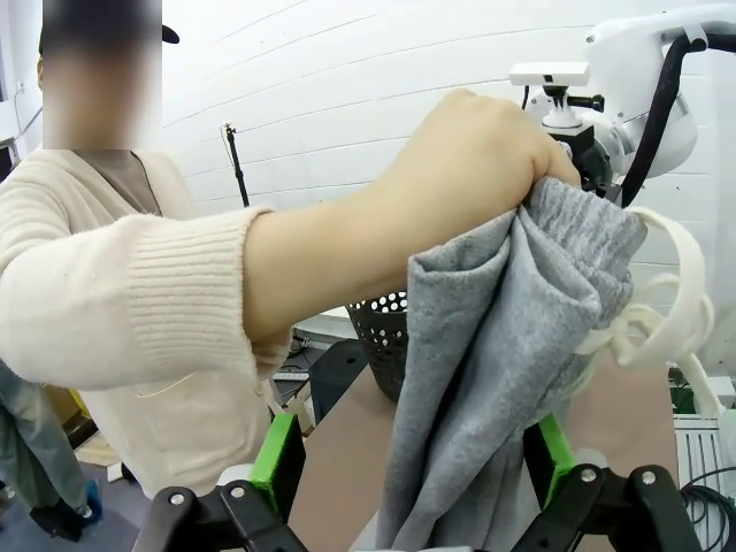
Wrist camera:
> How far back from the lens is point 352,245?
approximately 16.7 cm
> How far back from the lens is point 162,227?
approximately 20.5 cm
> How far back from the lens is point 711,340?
approximately 130.1 cm
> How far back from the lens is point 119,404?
approximately 49.3 cm
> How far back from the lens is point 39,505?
approximately 132.9 cm
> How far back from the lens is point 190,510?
approximately 8.7 cm
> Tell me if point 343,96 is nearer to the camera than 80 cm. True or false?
false
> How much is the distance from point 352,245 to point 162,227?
approximately 11.2 cm
